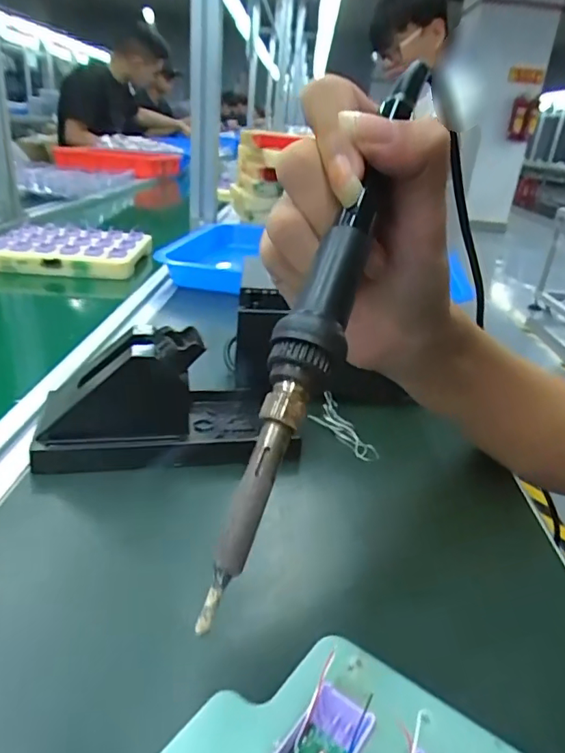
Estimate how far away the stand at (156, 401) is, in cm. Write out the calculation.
Endpoints: (33, 435), (258, 421)
Physical size ≈ 14.3 cm
Size in pixels = √((258 - 33)² + (435 - 421)²) = 225 px
Focal length ≈ 530 px
Distance = focal length × physical size / size in pixels = 530 × 14.3 / 225 = 33.7 cm
